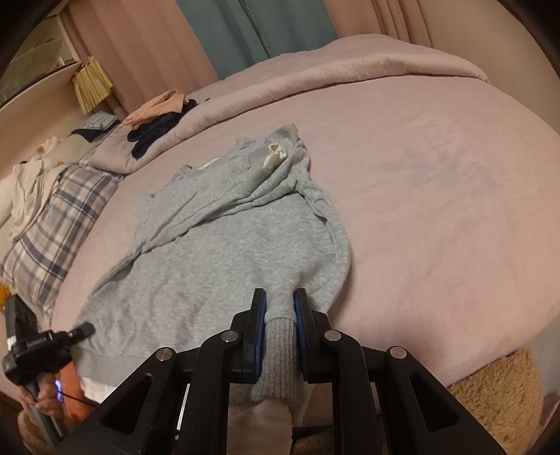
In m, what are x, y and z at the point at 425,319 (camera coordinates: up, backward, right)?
(-0.059, -0.127, 0.109)

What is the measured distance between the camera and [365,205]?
8.43 inches

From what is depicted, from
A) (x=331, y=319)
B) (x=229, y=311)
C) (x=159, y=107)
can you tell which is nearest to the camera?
(x=331, y=319)

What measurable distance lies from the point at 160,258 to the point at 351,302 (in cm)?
26.5

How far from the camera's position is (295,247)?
207 millimetres

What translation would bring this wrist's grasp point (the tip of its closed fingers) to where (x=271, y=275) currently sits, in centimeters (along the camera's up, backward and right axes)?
(0.5, -6.5, -0.9)

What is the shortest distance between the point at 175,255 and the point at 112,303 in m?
0.171

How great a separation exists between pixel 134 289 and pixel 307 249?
0.264 m

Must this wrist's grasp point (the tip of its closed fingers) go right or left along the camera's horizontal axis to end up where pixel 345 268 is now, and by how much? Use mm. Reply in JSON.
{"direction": "right", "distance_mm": 49}

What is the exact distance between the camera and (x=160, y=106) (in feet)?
2.071

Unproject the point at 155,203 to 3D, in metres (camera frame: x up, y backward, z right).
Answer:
(0.072, -0.371, -0.243)

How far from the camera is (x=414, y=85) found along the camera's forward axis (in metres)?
0.378

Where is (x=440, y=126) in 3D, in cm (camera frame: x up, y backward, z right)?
(19.0, -24.8, 26.9)

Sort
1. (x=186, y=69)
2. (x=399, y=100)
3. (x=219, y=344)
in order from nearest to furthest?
(x=219, y=344)
(x=399, y=100)
(x=186, y=69)

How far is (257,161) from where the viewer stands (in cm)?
31.4

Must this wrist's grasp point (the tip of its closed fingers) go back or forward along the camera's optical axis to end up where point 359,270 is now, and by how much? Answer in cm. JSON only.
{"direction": "forward", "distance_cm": 4.5}

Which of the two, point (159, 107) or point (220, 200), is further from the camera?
point (159, 107)

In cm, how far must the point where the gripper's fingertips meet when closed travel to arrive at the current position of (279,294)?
1.7

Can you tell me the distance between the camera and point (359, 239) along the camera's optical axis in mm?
193

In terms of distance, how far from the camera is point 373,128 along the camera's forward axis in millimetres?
301

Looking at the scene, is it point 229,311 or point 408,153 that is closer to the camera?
point 229,311

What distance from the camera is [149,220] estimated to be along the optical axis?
13.52 inches

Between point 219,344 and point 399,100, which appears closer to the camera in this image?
point 219,344

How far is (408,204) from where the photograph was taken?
19.4 cm

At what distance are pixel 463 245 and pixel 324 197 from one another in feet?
0.501

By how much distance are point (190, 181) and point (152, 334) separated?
275 mm

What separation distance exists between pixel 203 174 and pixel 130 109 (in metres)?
1.568
